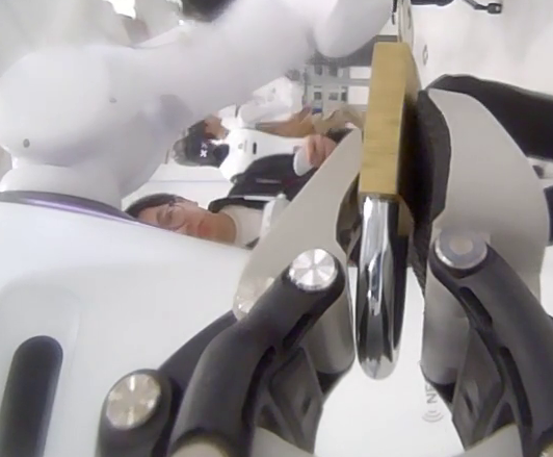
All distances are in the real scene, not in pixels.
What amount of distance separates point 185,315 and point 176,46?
25.1 cm

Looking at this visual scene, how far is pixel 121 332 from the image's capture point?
0.329 metres

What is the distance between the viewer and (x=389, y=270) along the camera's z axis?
95 mm

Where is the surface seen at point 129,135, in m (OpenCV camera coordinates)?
(-0.124, -0.081, 0.467)

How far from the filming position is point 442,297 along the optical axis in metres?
0.081

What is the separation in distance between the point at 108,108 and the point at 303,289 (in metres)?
0.406

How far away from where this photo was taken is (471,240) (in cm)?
8.1

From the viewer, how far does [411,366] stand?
33.1 centimetres

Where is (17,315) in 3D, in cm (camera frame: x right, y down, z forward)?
(-13.5, 4.4, 31.6)

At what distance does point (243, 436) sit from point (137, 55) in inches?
17.57

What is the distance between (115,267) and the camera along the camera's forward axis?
34.3cm

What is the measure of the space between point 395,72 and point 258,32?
1.236 feet

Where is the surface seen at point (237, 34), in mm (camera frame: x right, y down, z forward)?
(-37, -175, 456)

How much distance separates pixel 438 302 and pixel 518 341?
0.016 m

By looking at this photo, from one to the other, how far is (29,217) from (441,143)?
333 mm

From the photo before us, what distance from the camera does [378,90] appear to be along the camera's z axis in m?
0.107

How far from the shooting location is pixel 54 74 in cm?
44.6

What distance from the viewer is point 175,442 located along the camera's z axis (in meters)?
0.072
